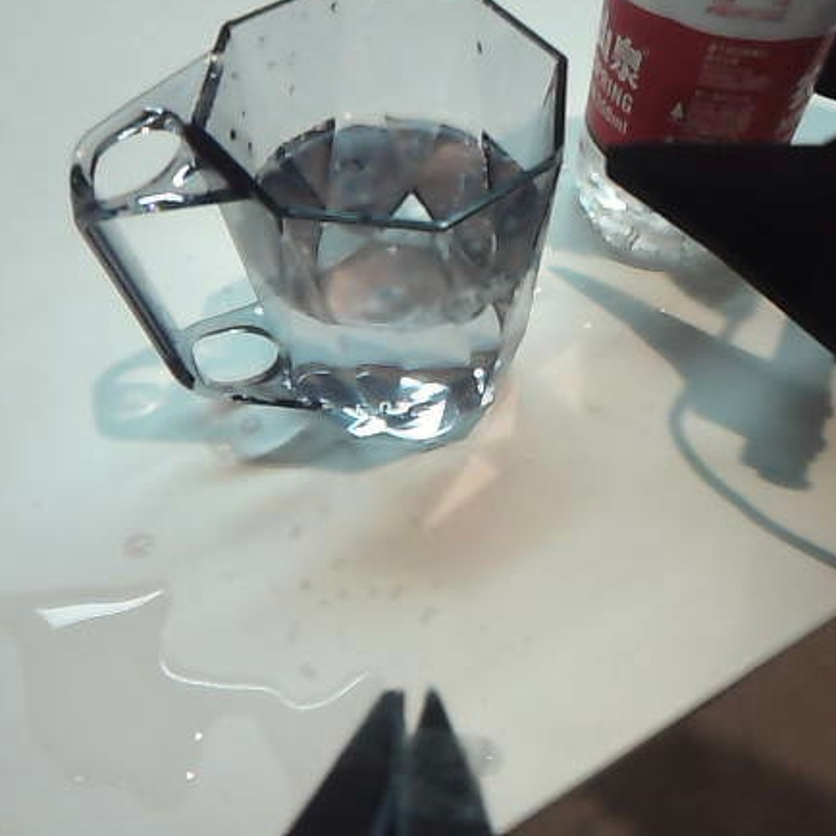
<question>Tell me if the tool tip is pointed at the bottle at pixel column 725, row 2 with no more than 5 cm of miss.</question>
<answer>no</answer>
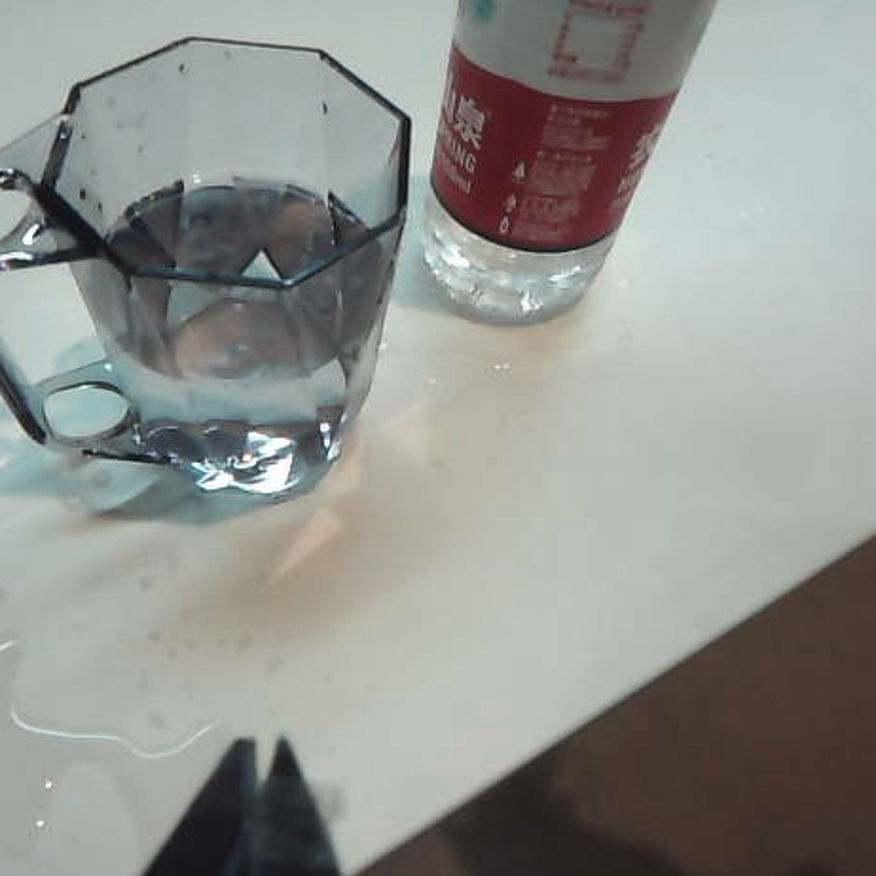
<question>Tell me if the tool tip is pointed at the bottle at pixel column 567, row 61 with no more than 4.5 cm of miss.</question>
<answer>no</answer>
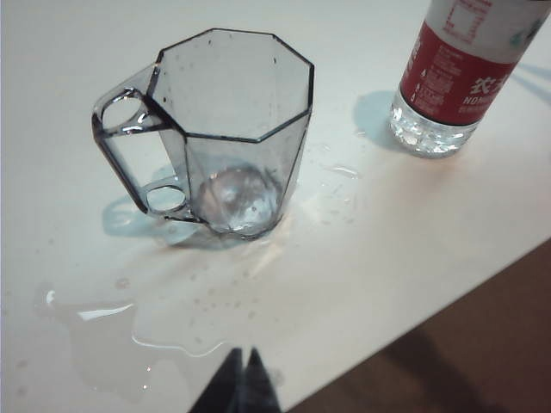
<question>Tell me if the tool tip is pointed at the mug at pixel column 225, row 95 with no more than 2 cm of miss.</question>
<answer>no</answer>
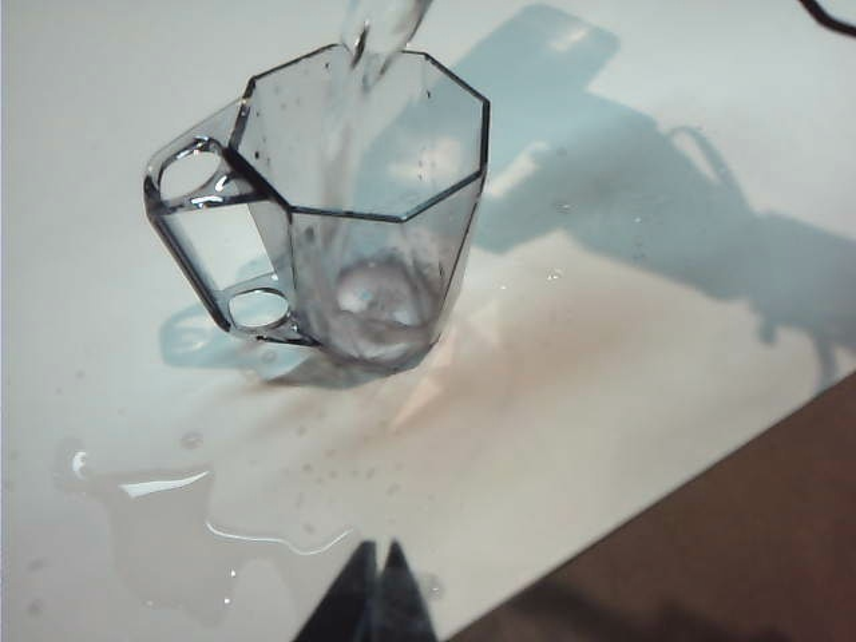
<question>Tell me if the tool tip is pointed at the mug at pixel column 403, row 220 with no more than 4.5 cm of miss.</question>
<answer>yes</answer>
